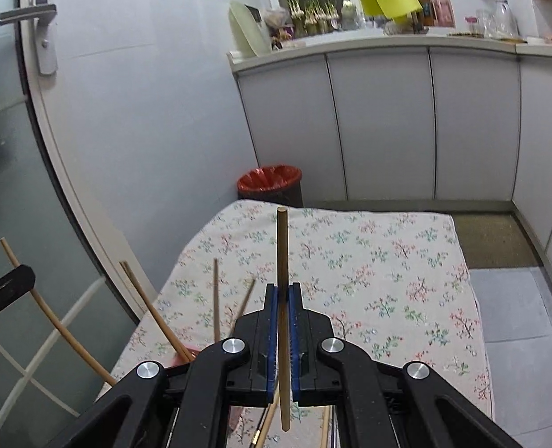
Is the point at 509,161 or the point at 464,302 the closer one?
the point at 464,302

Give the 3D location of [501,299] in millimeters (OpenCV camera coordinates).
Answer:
(721, 244, 632)

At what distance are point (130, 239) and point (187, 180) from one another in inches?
11.35

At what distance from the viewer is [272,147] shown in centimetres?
120.7

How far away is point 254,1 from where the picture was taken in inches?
46.54

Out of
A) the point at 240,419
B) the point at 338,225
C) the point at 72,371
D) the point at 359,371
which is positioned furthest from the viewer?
the point at 338,225

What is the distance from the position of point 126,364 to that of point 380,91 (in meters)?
1.140

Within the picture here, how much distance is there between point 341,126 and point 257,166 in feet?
1.437

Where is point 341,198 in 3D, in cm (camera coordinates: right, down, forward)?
(30.0, -11.5, 122.9)

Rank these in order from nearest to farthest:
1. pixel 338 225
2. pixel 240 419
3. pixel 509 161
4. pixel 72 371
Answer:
pixel 240 419
pixel 72 371
pixel 338 225
pixel 509 161

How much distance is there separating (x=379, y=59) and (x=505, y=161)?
26.63 inches

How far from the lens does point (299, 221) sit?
69.5 cm

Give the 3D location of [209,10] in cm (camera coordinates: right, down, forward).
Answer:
(-28.0, -87.6, 85.0)

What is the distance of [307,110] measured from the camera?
3.470 ft

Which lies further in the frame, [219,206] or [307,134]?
[307,134]

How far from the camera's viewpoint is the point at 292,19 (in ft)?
4.298

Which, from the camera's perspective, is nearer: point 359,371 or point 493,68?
point 359,371

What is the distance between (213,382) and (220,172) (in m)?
1.000

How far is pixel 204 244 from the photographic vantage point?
0.662 metres

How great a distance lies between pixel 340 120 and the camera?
1030 millimetres

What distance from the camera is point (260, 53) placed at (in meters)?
1.124

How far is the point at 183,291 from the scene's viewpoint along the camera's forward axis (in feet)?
1.825

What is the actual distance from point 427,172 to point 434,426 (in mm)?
1168
